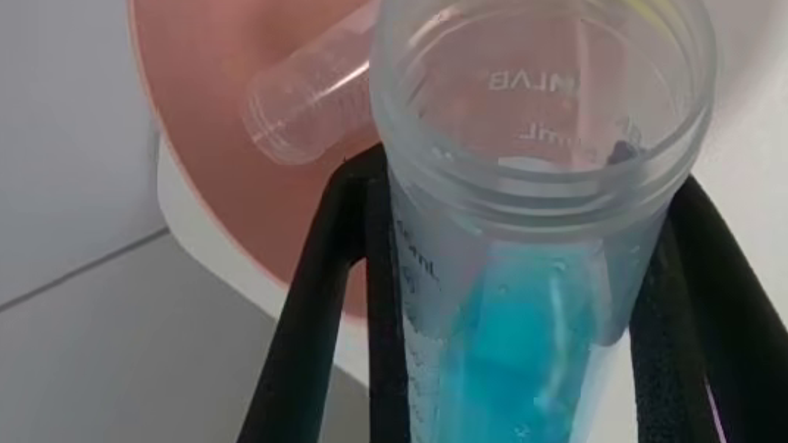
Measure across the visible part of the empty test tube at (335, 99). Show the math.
Real size: about 3.3 cm
Edge pixels: (301, 47), (357, 132)
Apparent size = sqrt((357 - 301)^2 + (132 - 47)^2) = 102 px
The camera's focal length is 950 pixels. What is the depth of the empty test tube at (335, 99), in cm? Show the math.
Distance = focal length * real size / apparent size = 950 * 3.3 / 102 = 30.7 cm
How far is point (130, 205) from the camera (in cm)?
42.3
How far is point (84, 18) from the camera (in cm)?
34.9
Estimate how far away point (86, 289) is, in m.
0.427
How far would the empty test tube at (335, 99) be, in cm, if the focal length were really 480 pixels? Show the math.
Distance = focal length * real size / apparent size = 480 * 3.3 / 102 = 15.5 cm
